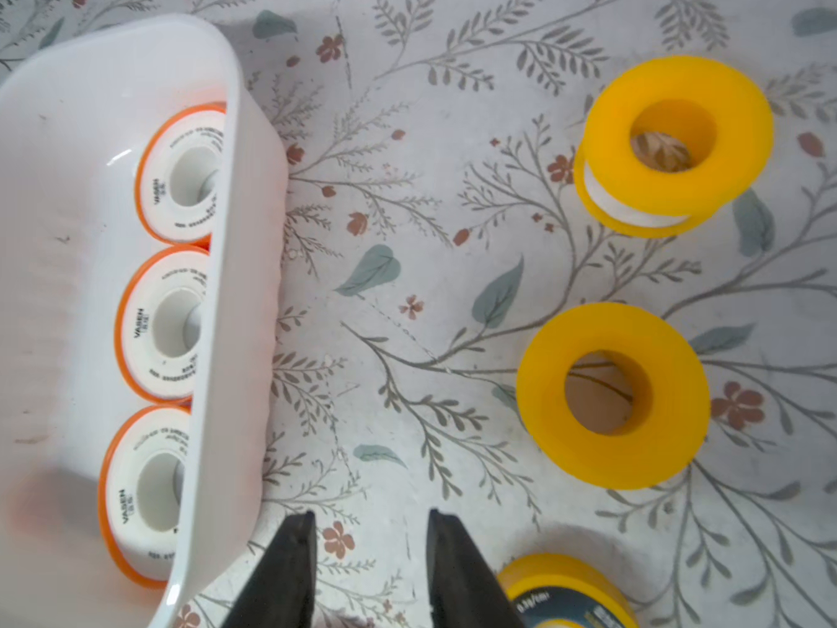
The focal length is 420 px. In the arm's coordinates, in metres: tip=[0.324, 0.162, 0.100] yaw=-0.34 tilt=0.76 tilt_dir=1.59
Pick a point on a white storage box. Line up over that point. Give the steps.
White storage box: at (36, 325)
Where the gripper would land: (437, 482)
Error right in the image: about -0.215 m
Error up in the image: about 0.069 m
Image right, in the arm's axes = (cos(yaw), sin(yaw)) = (cos(-0.34), sin(-0.34)) = (0.943, -0.333)
Image up, in the arm's axes = (-sin(yaw), cos(yaw)) = (0.333, 0.943)
Move = error right * image right + error up * image up = -0.215 * (0.943, -0.333) + 0.069 * (0.333, 0.943) = (-0.180, 0.137) m
Goal = tip + move = (0.324, 0.162) + (-0.180, 0.137) = (0.144, 0.299) m
Distance to move = sqrt((-0.180)^2 + 0.137^2) = 0.226 m
Lined up to begin with (within 0.02 m)? 0.226 >= 0.02, so no
